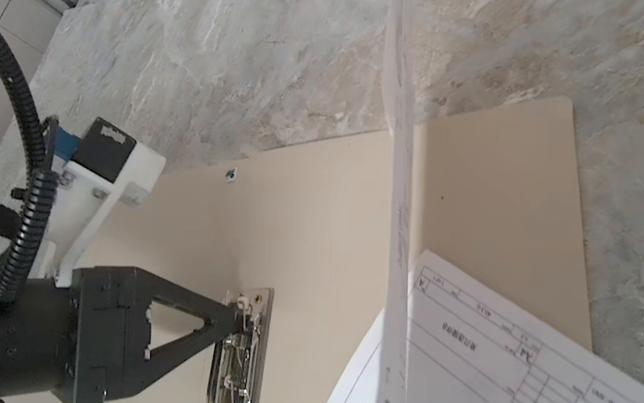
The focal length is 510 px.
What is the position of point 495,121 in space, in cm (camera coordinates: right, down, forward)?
(11.2, -4.7, 31.3)

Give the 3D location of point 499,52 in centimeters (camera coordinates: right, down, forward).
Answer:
(12.1, -9.3, 32.8)

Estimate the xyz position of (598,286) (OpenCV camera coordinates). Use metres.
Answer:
(0.143, 0.041, 0.247)

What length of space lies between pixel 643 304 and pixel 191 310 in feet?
0.847

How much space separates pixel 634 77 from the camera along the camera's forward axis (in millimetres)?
272

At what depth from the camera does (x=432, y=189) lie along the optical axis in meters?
0.321

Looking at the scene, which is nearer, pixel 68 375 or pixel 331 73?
pixel 68 375

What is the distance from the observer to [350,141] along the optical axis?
0.374 m

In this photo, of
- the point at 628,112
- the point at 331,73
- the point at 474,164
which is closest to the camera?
the point at 628,112

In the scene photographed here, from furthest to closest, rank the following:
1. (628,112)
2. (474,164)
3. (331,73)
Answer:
(331,73), (474,164), (628,112)

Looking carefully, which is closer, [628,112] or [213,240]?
[628,112]

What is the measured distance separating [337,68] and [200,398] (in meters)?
0.250

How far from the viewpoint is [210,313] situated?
0.343 m

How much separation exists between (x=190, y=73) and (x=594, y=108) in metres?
0.386

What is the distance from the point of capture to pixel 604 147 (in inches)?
10.58

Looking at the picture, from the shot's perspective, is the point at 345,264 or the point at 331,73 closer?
the point at 345,264

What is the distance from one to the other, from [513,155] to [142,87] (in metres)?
0.413

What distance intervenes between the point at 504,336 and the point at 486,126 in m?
0.124

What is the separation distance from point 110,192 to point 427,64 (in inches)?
8.76

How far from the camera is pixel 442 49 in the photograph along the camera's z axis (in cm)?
35.7

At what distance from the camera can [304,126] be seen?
0.407 meters

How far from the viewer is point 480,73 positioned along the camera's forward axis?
331 millimetres

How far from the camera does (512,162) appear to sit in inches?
11.67
